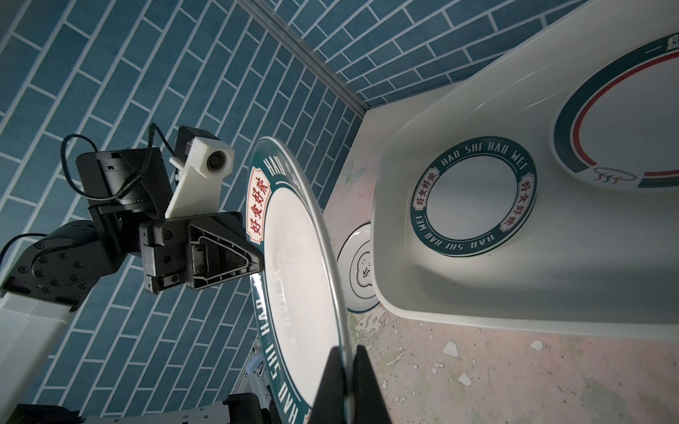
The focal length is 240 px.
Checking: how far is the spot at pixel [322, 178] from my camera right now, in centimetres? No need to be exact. Approx. 77 cm
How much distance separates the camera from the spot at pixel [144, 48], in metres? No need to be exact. Approx. 0.49 m
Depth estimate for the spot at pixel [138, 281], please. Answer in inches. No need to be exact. Approx. 22 in
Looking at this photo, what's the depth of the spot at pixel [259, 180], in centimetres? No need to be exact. Approx. 17 cm
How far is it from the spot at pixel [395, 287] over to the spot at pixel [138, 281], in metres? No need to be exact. Approx. 0.59 m
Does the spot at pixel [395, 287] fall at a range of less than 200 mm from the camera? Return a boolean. False
